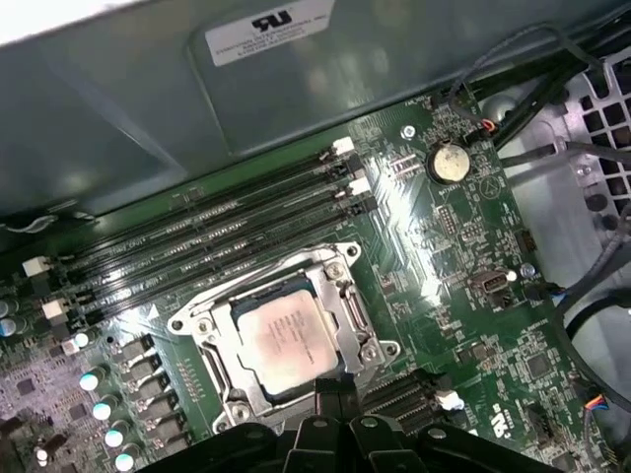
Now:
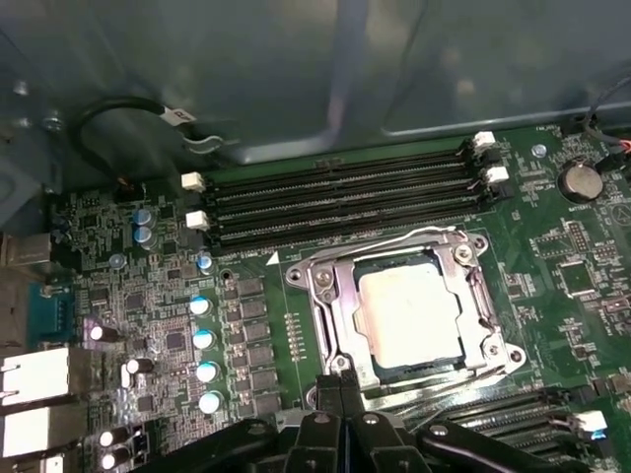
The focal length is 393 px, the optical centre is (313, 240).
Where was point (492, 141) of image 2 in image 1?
[350, 148]
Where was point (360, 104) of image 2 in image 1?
[193, 152]
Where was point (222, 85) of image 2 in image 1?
[14, 196]
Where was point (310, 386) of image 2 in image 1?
[214, 418]
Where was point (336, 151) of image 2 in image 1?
[194, 178]
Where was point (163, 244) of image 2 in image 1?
[34, 325]
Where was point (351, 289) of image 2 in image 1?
[231, 329]
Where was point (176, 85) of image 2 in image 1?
out of view
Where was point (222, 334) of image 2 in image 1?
[122, 394]
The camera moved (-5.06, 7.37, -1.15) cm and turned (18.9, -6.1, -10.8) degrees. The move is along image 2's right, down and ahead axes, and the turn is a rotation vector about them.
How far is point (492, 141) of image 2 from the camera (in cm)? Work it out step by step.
In image 1: (350, 148)
Lens distortion: small
Without the rotation = (350, 148) rotated by (-18.9, 6.1, 10.8) degrees = (396, 291)
Parallax in y = 291 - 141 = 150 px
Pixels from centre = 291 - 240 = 51 px
Depth = (focal length * move down - pixels from centre * move ahead) / parallax = (393 * 7.37 - 51 * (-1.15)) / 150 = (2896.41 - (-58.65)) / 150 = 2955.06 / 150 = 19.7 cm
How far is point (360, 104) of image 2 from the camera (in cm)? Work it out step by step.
In image 1: (193, 152)
Lens distortion: small
Without the rotation = (193, 152) rotated by (-18.9, 6.1, 10.8) degrees = (246, 267)
Parallax in y = 267 - 104 = 163 px
Pixels from centre = 267 - 240 = 27 px
Depth = (focal length * move down - pixels from centre * move ahead) / parallax = (393 * 7.37 - 27 * (-1.15)) / 163 = (2896.41 - (-31.05)) / 163 = 2927.46 / 163 = 18.0 cm
